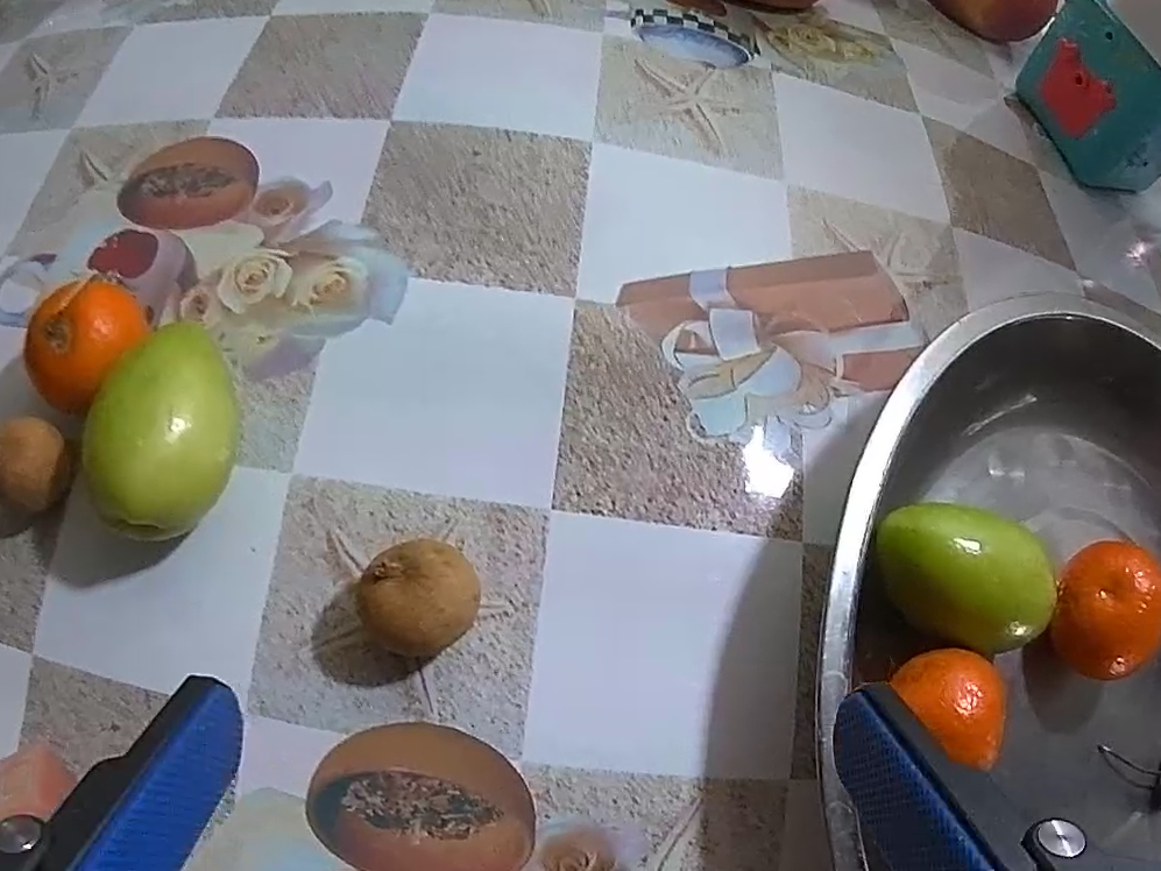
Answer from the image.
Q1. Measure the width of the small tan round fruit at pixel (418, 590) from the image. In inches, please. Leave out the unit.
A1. 1.1

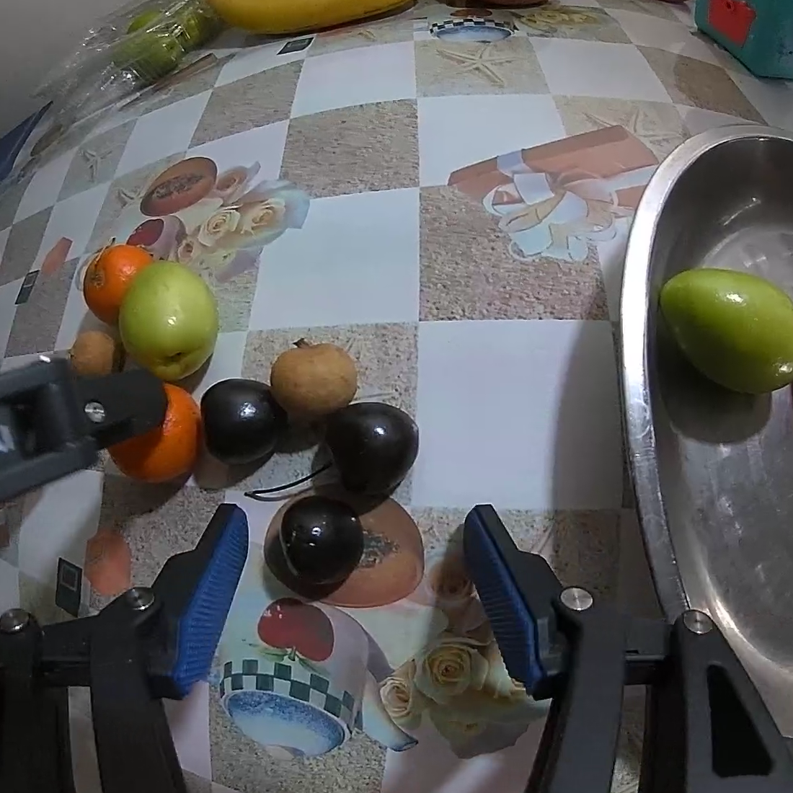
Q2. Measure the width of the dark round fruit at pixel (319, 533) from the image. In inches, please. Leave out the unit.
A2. 0.9

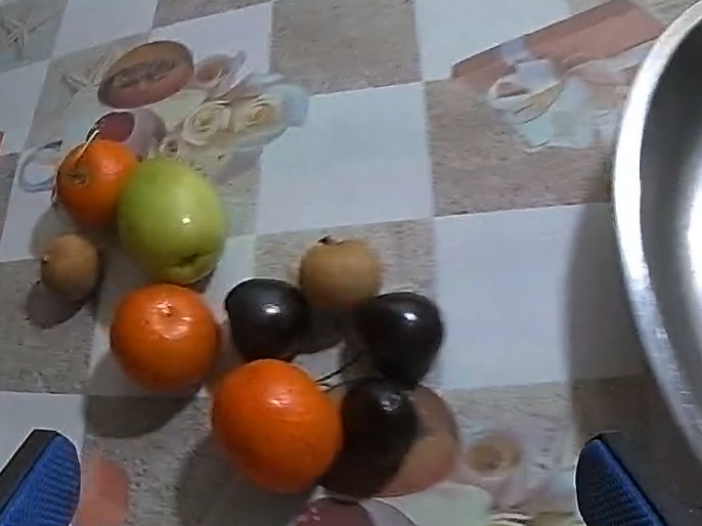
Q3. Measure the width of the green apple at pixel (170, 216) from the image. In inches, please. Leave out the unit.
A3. 1.6

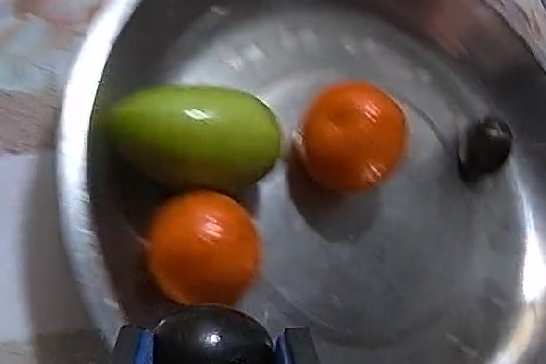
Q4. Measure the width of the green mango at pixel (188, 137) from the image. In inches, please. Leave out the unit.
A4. 1.3

